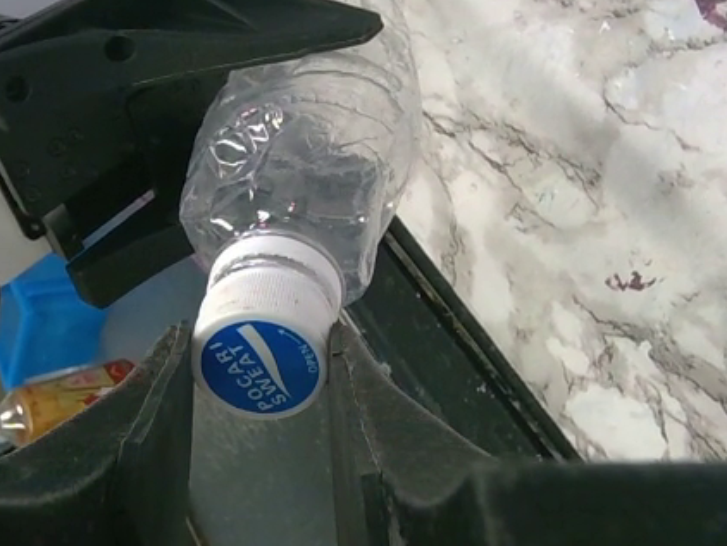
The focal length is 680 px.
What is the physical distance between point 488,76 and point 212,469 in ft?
1.58

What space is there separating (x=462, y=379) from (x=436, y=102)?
180 millimetres

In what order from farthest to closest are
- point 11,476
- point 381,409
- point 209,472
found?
point 209,472
point 381,409
point 11,476

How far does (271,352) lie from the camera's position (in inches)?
5.15

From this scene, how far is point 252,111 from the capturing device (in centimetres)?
18.3

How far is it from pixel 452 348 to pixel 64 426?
0.38 metres

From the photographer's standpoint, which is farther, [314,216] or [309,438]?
[309,438]

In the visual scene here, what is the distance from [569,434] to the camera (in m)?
0.40

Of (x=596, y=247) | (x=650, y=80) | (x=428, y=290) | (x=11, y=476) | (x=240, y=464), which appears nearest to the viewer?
(x=11, y=476)

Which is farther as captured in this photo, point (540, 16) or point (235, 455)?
point (235, 455)

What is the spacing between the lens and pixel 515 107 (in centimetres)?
39.5

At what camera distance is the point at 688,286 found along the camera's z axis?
0.34 meters

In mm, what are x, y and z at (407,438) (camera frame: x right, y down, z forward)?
(5, 20, 85)

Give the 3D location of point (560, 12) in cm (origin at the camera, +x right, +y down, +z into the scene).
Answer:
(10.5, -14.0, 36.8)

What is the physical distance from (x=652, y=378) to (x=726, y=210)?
9.2 cm

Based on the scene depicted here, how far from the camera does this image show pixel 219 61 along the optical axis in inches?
8.14

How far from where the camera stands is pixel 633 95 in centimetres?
34.8

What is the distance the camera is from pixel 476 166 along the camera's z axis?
0.42m

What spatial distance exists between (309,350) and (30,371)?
77.7 cm

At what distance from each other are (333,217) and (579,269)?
0.806 ft

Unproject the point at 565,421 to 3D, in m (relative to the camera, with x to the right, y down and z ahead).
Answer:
(0.115, 0.084, 0.401)

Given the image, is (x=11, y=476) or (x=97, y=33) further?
(x=97, y=33)

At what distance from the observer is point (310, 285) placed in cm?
14.5
